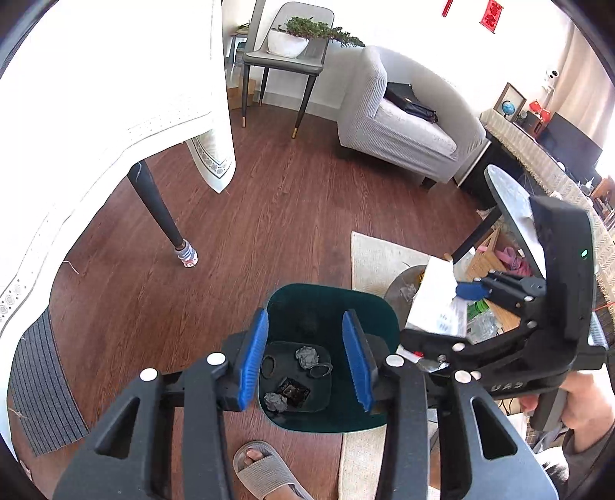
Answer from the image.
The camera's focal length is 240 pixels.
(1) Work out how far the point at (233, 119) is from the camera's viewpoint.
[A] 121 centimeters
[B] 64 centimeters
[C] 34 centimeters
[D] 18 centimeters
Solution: A
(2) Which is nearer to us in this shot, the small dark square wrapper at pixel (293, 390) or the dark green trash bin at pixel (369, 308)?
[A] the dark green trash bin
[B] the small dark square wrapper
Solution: A
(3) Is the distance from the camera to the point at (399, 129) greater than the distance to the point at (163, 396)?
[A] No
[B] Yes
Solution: B
